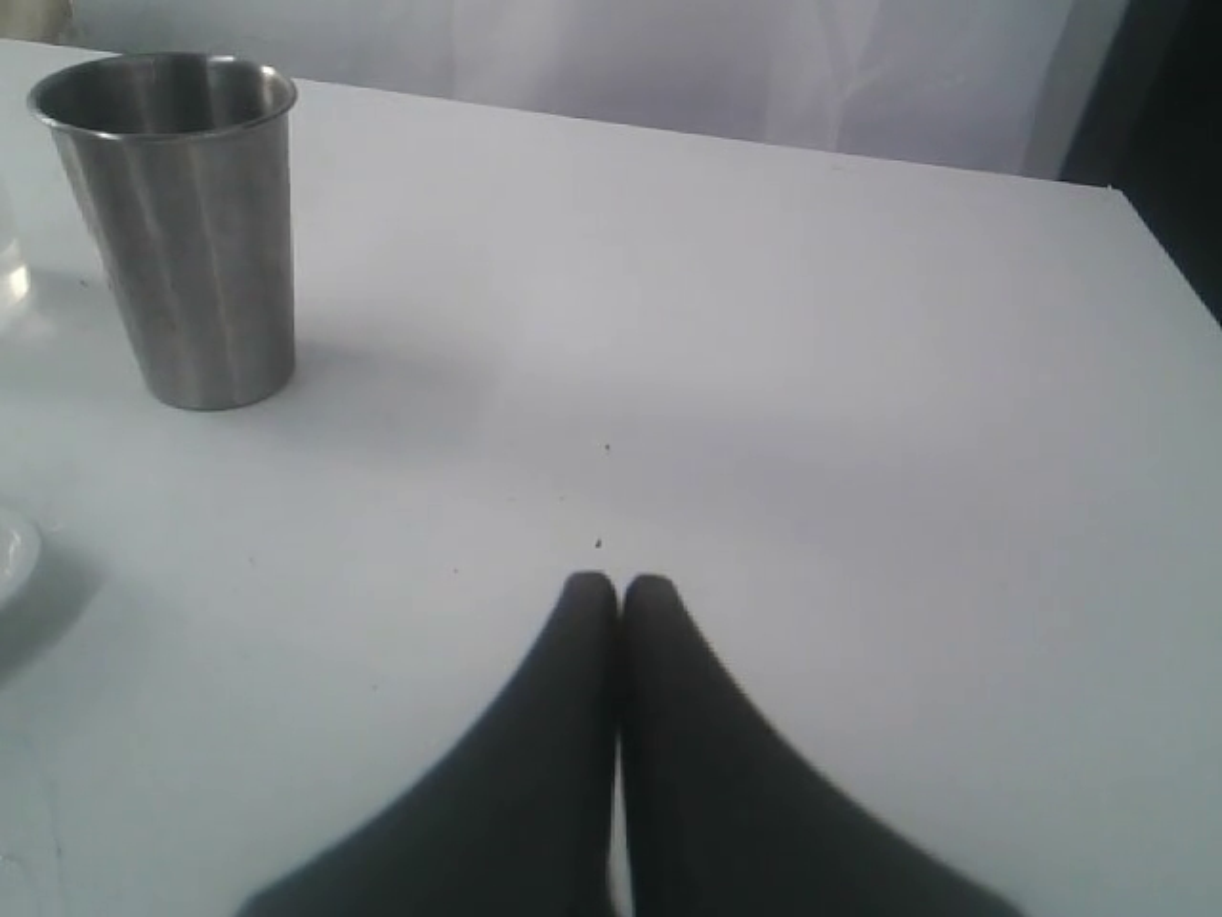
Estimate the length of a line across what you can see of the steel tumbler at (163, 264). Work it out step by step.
Actual size: about 13.8 cm
Opposite edges: (163, 54), (163, 402)
Size in pixels = 402 - 54 = 348 px
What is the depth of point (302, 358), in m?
0.43
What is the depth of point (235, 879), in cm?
24.7
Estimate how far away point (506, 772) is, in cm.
7.4
